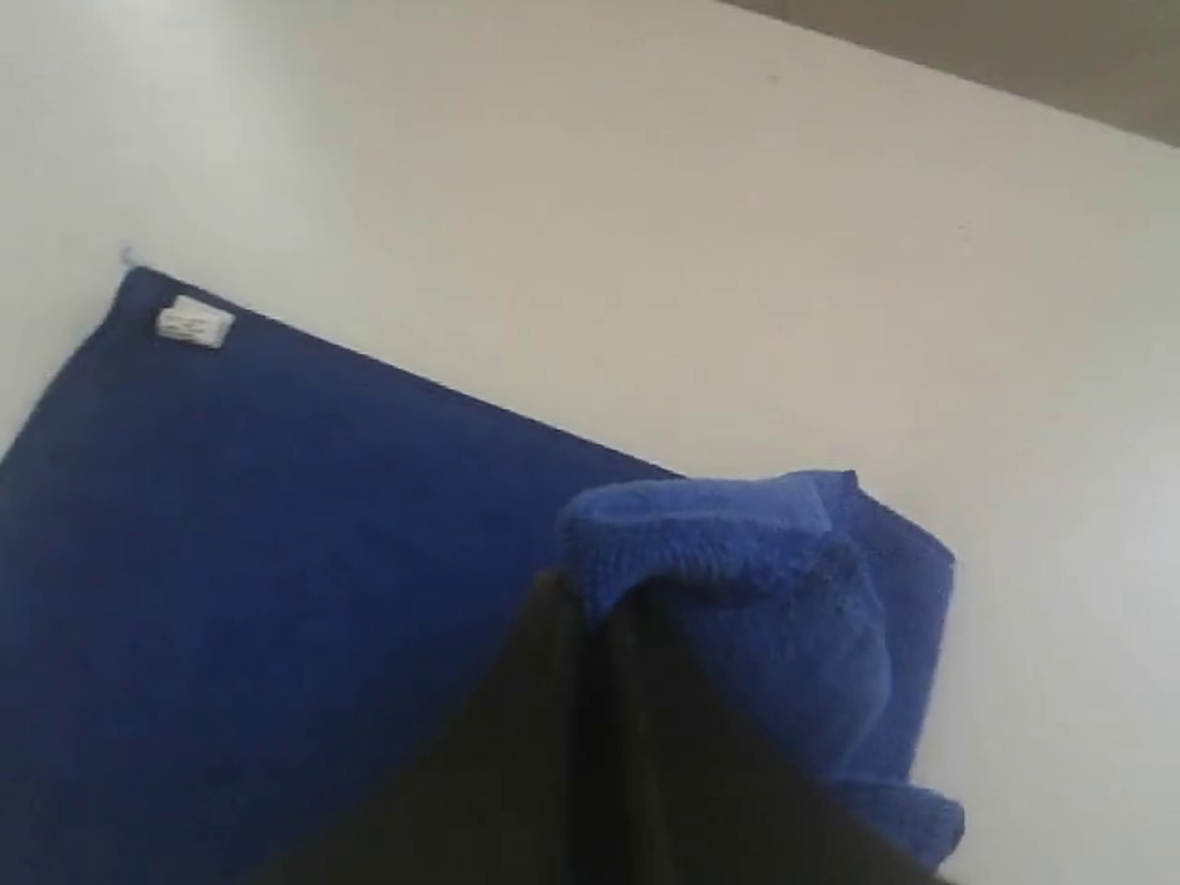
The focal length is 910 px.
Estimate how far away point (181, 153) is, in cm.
45.0
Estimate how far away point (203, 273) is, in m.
0.42
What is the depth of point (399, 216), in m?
0.44
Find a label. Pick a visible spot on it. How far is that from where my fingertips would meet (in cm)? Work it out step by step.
Where the fingertips would meet: pixel (583, 653), depth ~ 12.0 cm
Label: pixel (194, 327), depth ~ 40.8 cm
Forward = object depth - fingertip depth = 40.8 - 12.0 = 28.8 cm
Right of the fingertips ~ -17.5 cm
Down from the fingertips ~ -7.0 cm
Distance = sqrt(forward**2 + right**2 + down**2) = sqrt(28.8**2 + (-17.5)**2 + (-7.0)**2) = 34.4 cm
